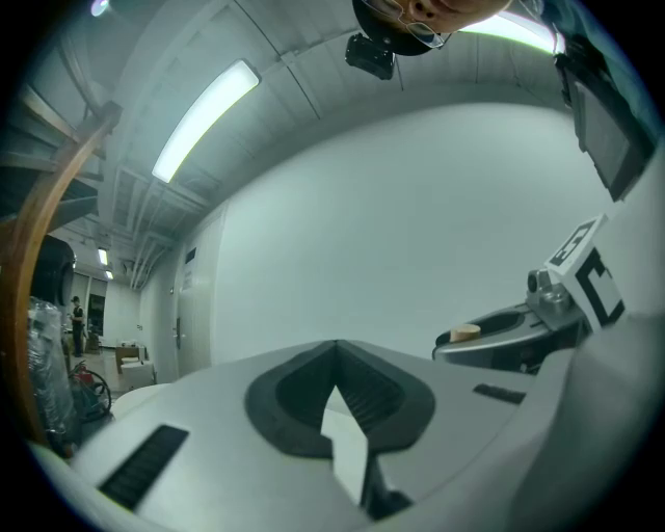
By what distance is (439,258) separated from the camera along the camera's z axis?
0.975 ft

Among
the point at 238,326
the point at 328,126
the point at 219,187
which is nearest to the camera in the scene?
the point at 238,326

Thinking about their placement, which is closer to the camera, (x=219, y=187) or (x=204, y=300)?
(x=204, y=300)

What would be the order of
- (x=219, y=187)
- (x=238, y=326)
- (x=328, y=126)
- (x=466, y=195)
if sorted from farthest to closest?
1. (x=219, y=187)
2. (x=328, y=126)
3. (x=238, y=326)
4. (x=466, y=195)

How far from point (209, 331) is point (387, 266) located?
700 mm

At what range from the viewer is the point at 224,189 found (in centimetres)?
80.1

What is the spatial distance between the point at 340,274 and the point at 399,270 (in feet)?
0.443

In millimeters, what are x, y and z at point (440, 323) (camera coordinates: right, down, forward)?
(211, 115, 265)

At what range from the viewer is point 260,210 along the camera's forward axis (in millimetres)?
569

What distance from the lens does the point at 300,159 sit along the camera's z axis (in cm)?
56.8

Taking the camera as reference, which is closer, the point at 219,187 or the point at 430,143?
the point at 430,143

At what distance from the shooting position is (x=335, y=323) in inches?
13.38

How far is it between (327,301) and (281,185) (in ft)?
1.611

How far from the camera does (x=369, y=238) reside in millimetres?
368

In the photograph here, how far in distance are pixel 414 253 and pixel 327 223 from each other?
0.236 m

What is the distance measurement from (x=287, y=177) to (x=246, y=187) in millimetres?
277

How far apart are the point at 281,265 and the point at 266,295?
0.099 meters

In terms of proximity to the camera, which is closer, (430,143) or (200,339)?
(430,143)

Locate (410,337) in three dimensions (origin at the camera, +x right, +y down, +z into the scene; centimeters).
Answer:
(15.5, 14.4, 27.9)

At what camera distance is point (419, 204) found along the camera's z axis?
0.342 m

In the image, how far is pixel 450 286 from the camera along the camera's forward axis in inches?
10.83

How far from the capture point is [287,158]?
2.009 feet

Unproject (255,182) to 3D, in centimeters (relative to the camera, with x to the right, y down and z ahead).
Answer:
(-37.8, -40.4, 66.0)
